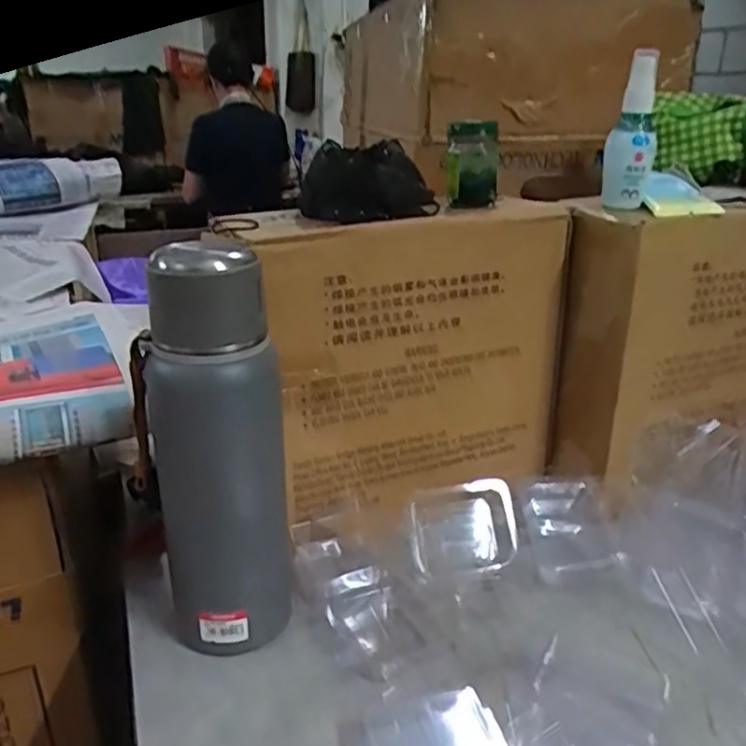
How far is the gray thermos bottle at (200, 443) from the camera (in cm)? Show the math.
Edge pixels: (195, 240), (221, 655)
True size: about 27.9 cm
Size in pixels = sqrt((221 - 195)^2 + (655 - 240)^2) = 416 px
Focal length: about 680 px
Depth = focal length * true size / size in pixels = 680 * 27.9 / 416 = 45.6 cm
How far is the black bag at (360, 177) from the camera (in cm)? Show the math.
Edge pixels: (298, 204), (439, 205)
True size: about 10.9 cm
Size in pixels = sqrt((439 - 298)^2 + (205 - 204)^2) = 141 px
Depth = focal length * true size / size in pixels = 680 * 10.9 / 141 = 52.6 cm
